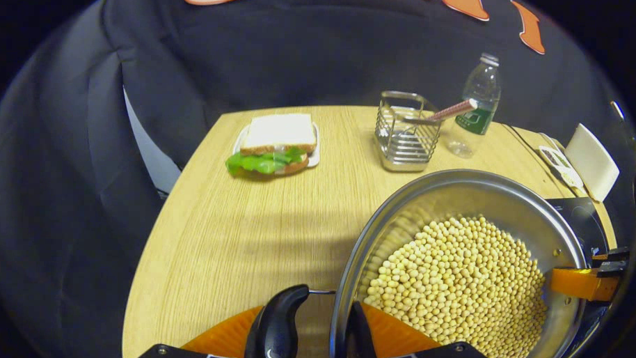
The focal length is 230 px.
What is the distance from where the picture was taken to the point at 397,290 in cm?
16.1

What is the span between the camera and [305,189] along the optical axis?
0.959 feet

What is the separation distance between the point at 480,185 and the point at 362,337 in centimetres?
19.7

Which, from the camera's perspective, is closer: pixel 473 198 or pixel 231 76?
pixel 473 198

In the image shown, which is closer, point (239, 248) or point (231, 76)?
point (239, 248)

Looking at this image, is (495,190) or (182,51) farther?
(182,51)

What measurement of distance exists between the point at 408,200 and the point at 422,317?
0.118 metres

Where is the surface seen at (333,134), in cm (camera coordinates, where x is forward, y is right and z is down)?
(41.0, 3.0, -9.4)

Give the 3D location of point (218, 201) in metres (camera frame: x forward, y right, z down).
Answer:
(0.279, -0.135, 0.032)

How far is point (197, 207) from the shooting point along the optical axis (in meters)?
0.271

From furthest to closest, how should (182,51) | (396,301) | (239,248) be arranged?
1. (182,51)
2. (239,248)
3. (396,301)

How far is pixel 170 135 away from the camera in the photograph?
23.06 inches

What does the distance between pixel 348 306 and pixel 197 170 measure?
335 mm

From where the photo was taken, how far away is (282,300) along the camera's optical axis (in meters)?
0.107

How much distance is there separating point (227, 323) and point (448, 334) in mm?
184

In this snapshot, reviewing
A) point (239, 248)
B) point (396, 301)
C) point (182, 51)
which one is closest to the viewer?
point (396, 301)

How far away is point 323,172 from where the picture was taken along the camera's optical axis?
320mm

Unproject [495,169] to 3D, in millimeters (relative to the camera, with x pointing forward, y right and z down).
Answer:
(322, 335, -33)

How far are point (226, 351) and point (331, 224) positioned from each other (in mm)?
193

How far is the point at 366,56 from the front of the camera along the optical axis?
1.466 feet

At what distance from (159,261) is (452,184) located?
337 millimetres

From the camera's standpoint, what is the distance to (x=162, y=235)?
0.757ft

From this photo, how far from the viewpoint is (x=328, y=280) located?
7.55 inches
